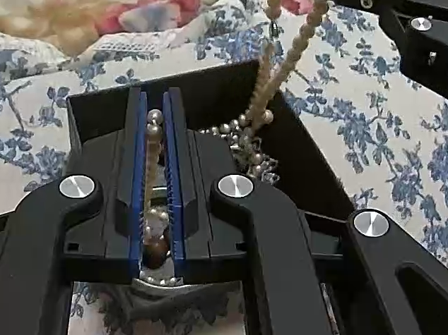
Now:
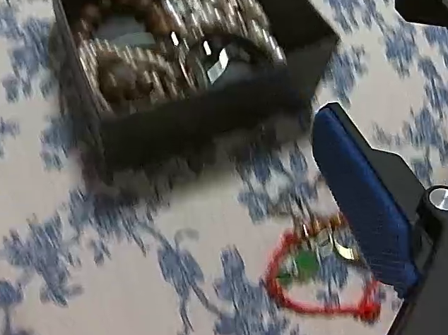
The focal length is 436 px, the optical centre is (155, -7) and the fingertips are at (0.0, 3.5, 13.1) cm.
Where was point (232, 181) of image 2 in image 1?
[242, 331]
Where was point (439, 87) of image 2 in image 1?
[437, 226]
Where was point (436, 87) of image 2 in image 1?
[434, 226]
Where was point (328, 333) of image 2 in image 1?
out of view
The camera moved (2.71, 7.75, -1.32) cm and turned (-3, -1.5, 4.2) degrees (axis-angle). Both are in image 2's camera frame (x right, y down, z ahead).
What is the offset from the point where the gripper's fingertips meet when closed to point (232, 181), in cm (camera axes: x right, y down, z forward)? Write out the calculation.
Same point in image 1: (242, 331)
Lens distortion: too large to triangulate
Estimated depth ≈ 20.7 cm
Right of the camera ≈ 4.0 cm
Down from the camera ≈ 9.7 cm
Offset = (right, down, depth) − fingertips = (4.0, 9.7, 20.7) − (0.0, 3.5, 13.1) = (4.0, 6.2, 7.6) cm
Is that point where the fingertips would close? no
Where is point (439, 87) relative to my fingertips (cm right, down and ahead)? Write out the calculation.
Same point in image 1: (437, 226)
Lens distortion: too large to triangulate
Estimated depth ≈ 25.1 cm
Right of the camera ≈ 19.7 cm
Down from the camera ≈ 6.5 cm
Offset = (right, down, depth) − fingertips = (19.7, 6.5, 25.1) − (0.0, 3.5, 13.1) = (19.7, 3.0, 12.0) cm
Is that point where the fingertips would close? no
